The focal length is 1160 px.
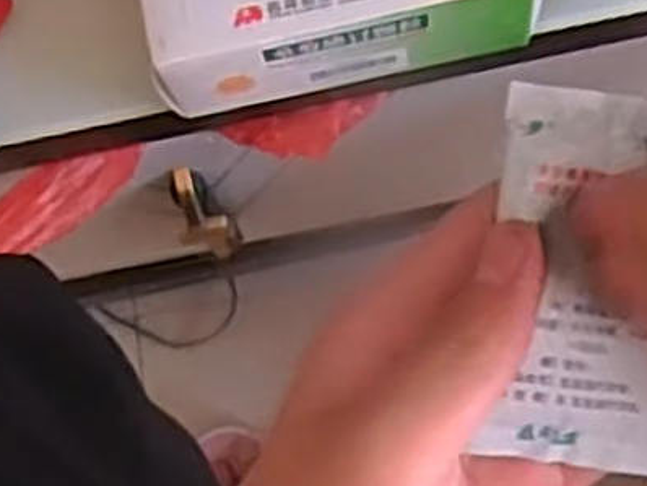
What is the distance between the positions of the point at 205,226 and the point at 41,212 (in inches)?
4.62

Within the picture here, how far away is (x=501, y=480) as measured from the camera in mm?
275

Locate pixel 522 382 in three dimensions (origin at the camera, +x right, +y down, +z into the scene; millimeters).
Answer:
(45, 32, 263)

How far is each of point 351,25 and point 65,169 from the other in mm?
185

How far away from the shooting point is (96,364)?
503mm

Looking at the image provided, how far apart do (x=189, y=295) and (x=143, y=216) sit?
30.1cm

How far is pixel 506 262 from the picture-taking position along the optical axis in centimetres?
24.6

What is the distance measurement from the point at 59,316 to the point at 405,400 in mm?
286

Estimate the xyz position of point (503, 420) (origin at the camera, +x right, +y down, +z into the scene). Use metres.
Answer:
(0.041, 0.041, 0.268)

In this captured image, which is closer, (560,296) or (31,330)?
(560,296)

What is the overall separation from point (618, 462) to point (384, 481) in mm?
69

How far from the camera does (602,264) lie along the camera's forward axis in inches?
9.84

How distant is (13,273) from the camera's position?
1.603ft

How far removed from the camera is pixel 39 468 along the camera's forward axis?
463 millimetres

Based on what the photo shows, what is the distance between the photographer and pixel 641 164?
257mm

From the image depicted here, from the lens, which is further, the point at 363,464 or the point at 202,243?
the point at 202,243

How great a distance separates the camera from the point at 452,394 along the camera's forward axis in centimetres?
23.7

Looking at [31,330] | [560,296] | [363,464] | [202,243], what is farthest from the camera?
[202,243]

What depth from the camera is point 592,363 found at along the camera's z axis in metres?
0.26

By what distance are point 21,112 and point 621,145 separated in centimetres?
32.6

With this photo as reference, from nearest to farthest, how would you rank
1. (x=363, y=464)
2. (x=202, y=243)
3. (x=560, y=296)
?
(x=363, y=464) → (x=560, y=296) → (x=202, y=243)

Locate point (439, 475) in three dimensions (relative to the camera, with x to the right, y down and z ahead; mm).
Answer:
(24, 47, 236)
